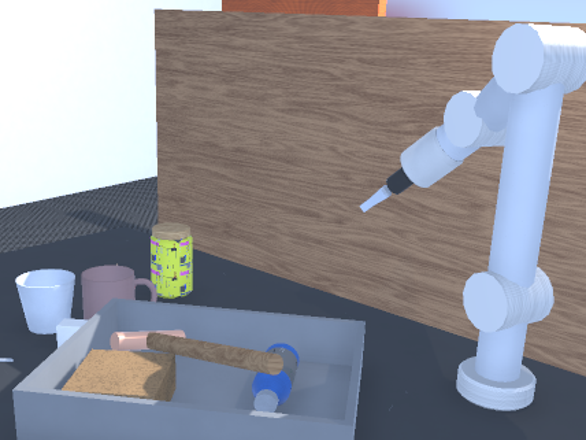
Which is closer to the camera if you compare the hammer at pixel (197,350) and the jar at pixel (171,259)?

The hammer

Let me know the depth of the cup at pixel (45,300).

44 inches

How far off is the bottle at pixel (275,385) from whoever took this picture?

36 inches

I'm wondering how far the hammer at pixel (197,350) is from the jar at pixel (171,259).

16 inches

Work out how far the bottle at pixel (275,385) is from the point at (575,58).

22 inches

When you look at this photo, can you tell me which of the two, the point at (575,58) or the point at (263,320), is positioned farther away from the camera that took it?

The point at (263,320)

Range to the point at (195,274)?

57 inches

